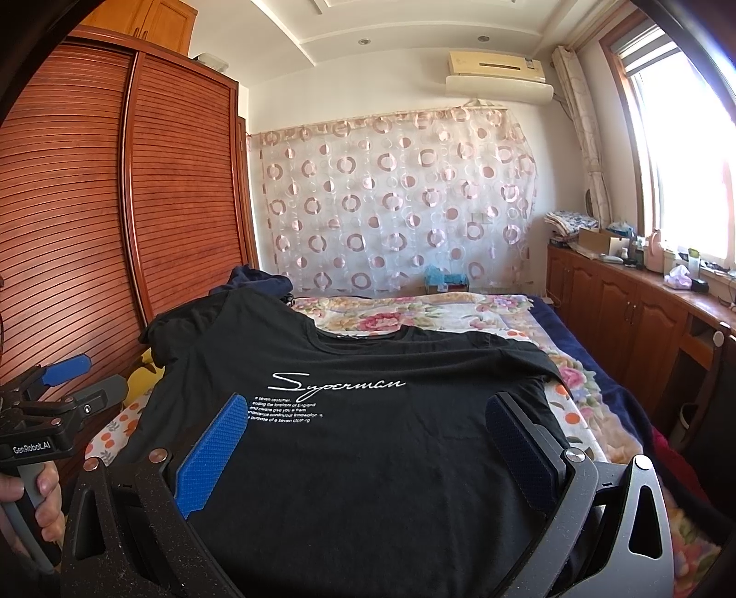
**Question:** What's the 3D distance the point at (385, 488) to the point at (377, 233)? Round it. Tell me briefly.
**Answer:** approx 2.0 metres

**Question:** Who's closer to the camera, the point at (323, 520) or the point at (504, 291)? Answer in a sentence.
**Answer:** The point at (323, 520) is in front.

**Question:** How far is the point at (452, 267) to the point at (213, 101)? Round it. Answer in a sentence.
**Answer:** They're about 1.9 metres apart.

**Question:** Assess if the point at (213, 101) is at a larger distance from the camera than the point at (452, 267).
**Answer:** no

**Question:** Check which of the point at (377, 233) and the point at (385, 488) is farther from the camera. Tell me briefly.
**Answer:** the point at (377, 233)

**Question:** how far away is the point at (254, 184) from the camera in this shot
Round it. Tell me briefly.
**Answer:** Somewhere near 2.1 metres.

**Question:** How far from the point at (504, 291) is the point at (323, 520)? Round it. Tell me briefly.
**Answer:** Roughly 2.1 metres.

